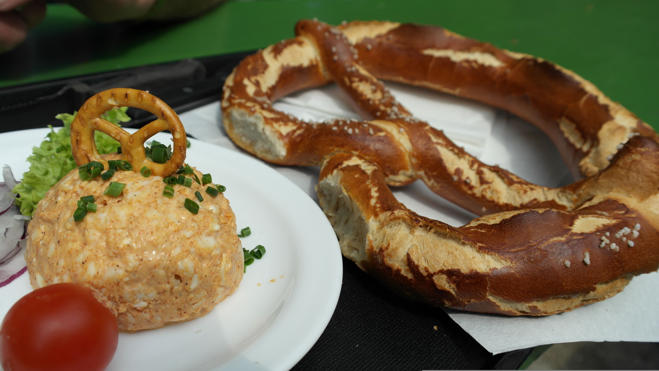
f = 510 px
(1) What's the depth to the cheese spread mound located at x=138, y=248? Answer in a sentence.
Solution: The cheese spread mound located at x=138, y=248 sits 6.9in from the camera.
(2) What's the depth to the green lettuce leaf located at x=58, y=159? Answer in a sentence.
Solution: The green lettuce leaf located at x=58, y=159 sits 8.9in from the camera.
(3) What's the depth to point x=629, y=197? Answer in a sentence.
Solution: Point x=629, y=197 sits 9.5in from the camera.
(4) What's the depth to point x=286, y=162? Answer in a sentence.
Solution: Point x=286, y=162 sits 11.5in from the camera.
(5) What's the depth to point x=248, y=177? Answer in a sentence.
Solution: Point x=248, y=177 sits 9.6in from the camera.
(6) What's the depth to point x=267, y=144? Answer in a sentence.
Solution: Point x=267, y=144 sits 11.5in from the camera.
